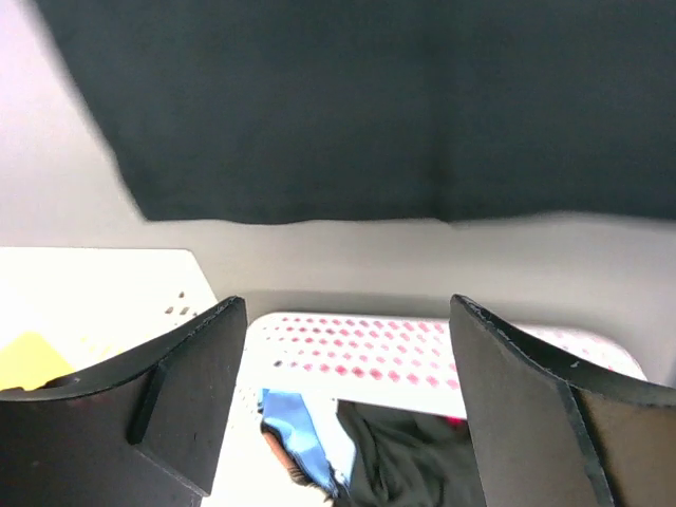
In which direction and by how much should the end effector translate sideways to align with the black cloth at column 251, row 111 (cm)? -> left 5.6 centimetres
Along the approach vector, what's the offset from the TCP to the black cloth at column 251, row 111 (cm)? -> 13.8 centimetres
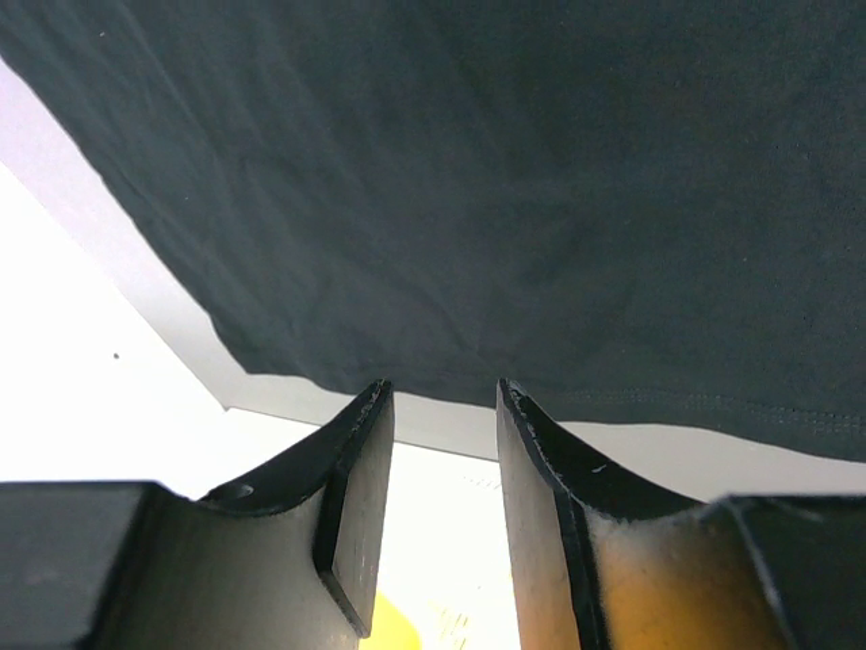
In which direction and by how much should the end effector translate sideways to align with the black cloth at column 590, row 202 (cm)? -> right 4.8 centimetres
Along the approach vector, what's the offset from the TCP to the black cloth (cm)? -> 6.3 centimetres
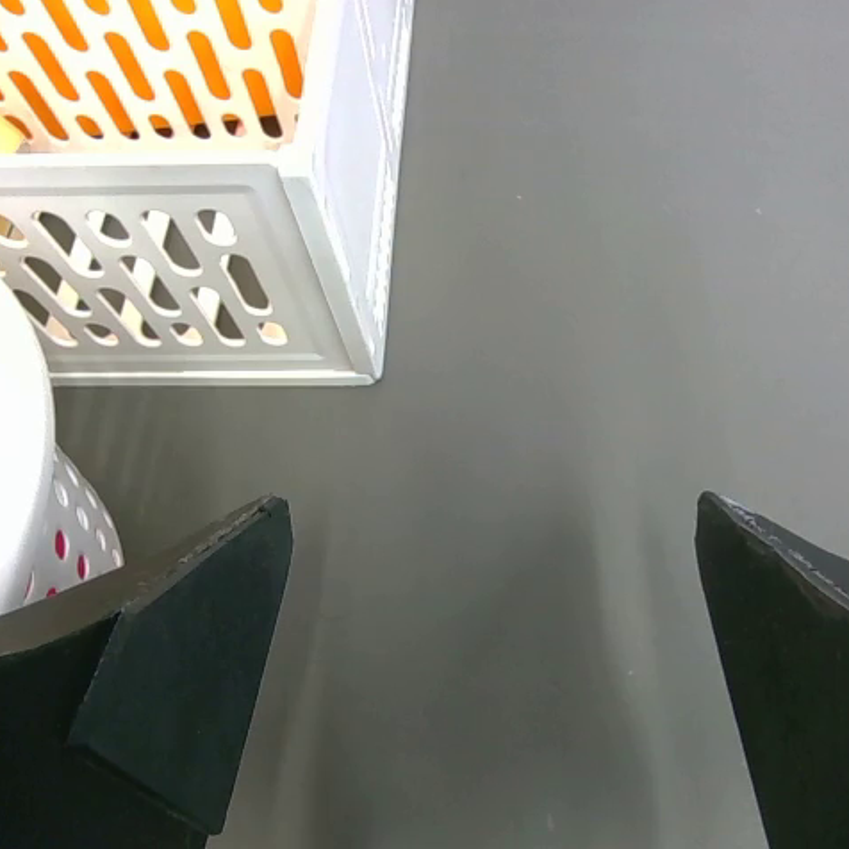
In which direction and by how much should the end effector translate sideways to align with the white lattice basket at column 193, row 238 (cm)? -> left 6.6 centimetres
Along the approach vector, what's the offset from the TCP to the white lattice basket at column 193, row 238 (cm)? -> 4.9 centimetres
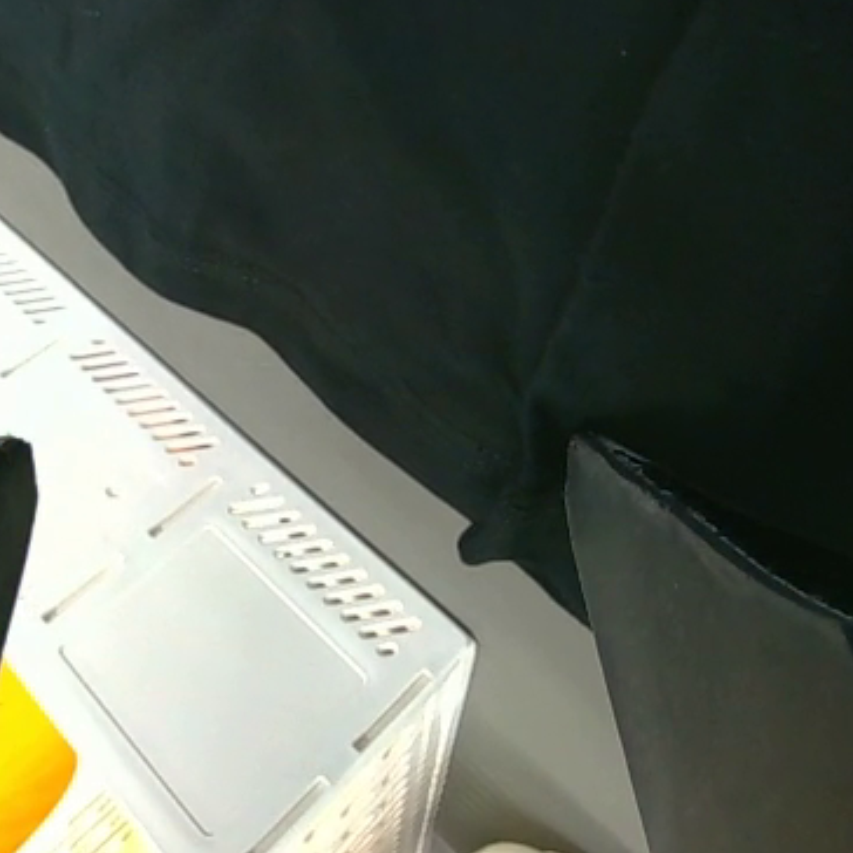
In which direction and by how much should the end effector translate sideways to align with the black cloth at column 563, row 106 (cm)? -> right 3.2 centimetres
Along the approach vector, what's the offset from the TCP to the black cloth at column 563, row 106 (cm)? -> 1.2 centimetres
